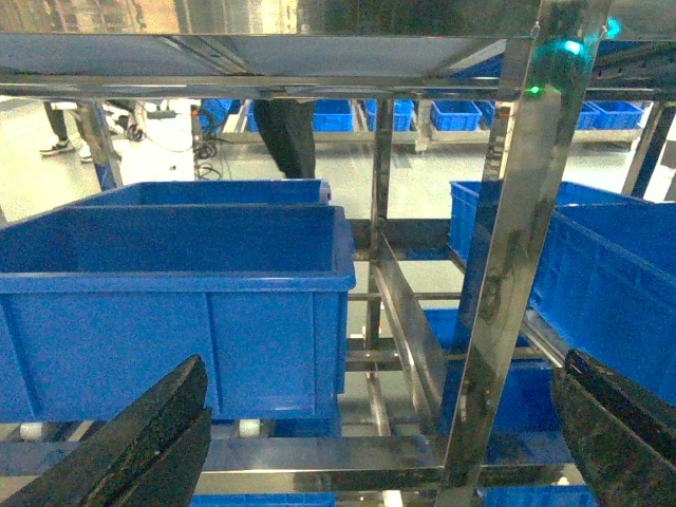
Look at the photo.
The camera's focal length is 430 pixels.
Quick one: depth of point (651, 425)? Its depth is about 7.3 cm.
Let me know the depth of point (559, 318). That's 63.0 cm.
In this picture, how far from the camera is point (87, 331)? About 40.3 cm from the camera.
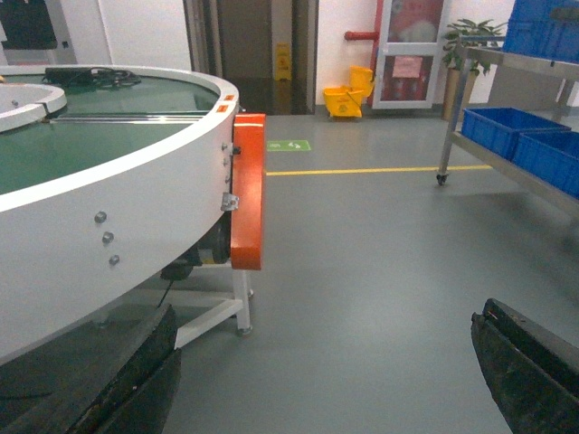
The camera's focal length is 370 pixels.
Quick one: depth of point (16, 348)? Its depth is about 57.8 cm.
Let me know the depth of point (66, 209). That's 57.2 cm.
In this picture, how far from the camera is point (256, 193)? About 100.7 cm from the camera.
